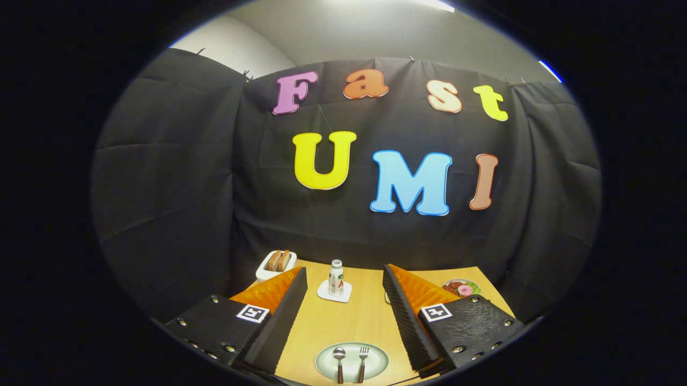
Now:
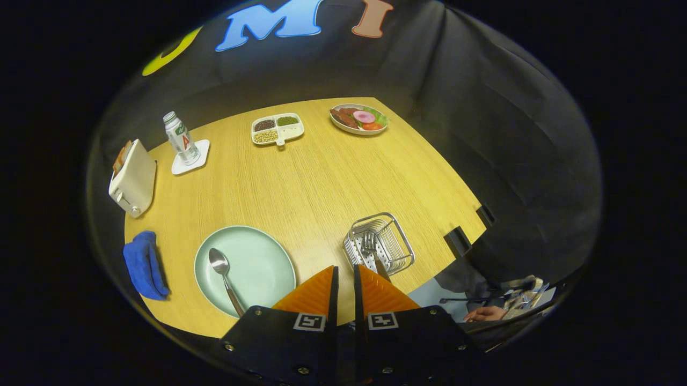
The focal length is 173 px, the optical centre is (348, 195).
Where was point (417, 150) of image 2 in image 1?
hidden
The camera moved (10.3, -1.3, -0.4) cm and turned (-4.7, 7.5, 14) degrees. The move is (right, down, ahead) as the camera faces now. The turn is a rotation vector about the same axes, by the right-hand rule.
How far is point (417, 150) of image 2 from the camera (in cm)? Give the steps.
Same point in image 1: hidden, so can't triangulate
Depth: about 56.1 cm
